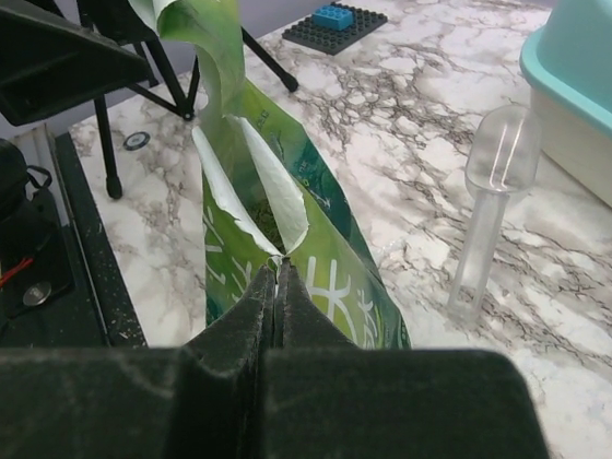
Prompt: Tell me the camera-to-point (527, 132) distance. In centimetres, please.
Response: 41.6

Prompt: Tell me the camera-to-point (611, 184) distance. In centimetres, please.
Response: 36.0

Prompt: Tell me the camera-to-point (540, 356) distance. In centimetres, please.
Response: 31.6

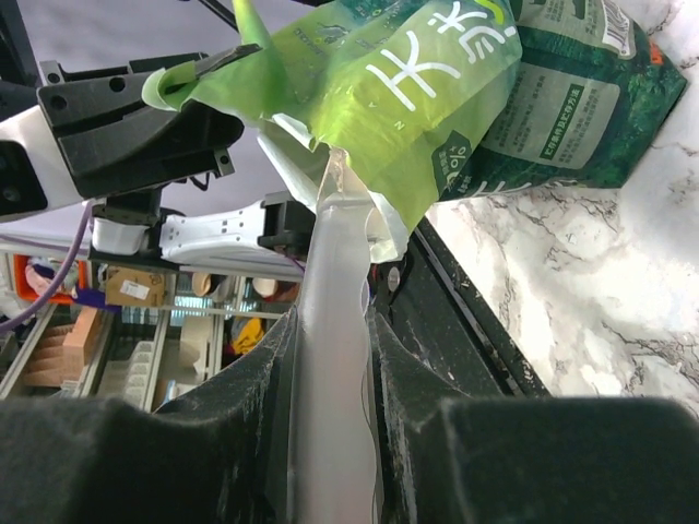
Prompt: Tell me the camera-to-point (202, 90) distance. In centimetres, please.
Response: 19.5

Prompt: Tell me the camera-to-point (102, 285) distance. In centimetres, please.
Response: 230.3

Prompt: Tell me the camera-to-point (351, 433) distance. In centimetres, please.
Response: 10.1

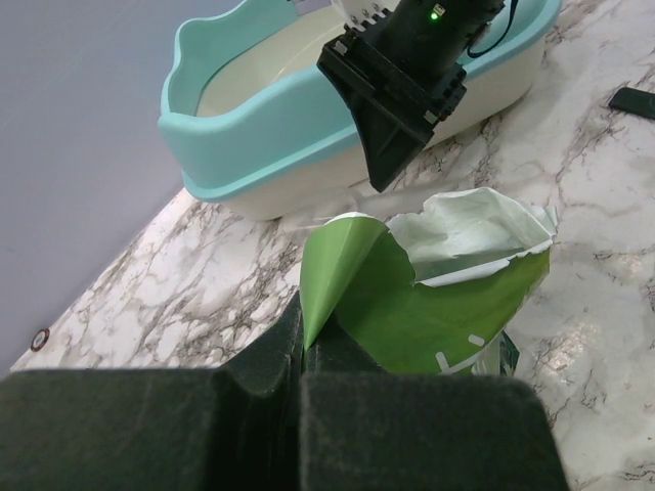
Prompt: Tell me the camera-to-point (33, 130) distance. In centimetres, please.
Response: 54.3

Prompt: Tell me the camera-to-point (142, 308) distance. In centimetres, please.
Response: 57.9

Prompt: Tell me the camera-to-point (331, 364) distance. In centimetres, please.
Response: 8.2

